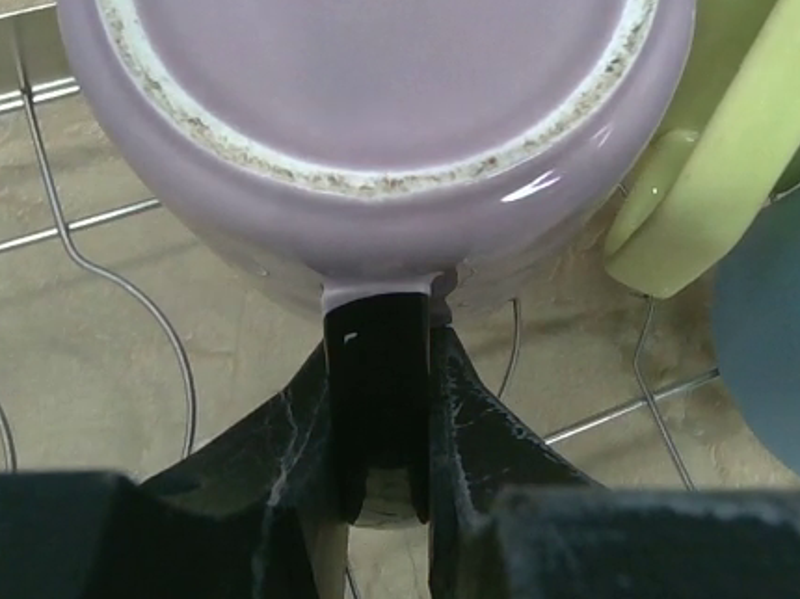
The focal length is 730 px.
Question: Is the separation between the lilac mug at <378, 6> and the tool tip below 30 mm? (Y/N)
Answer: N

